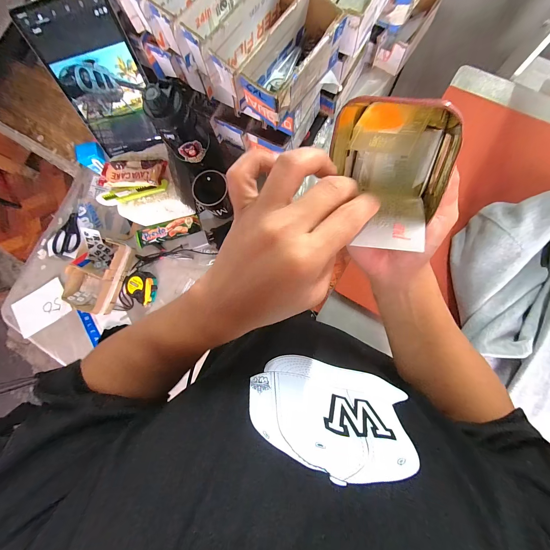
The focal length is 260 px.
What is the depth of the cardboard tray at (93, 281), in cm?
63.7
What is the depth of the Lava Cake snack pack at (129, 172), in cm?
54.7
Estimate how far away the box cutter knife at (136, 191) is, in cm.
55.0
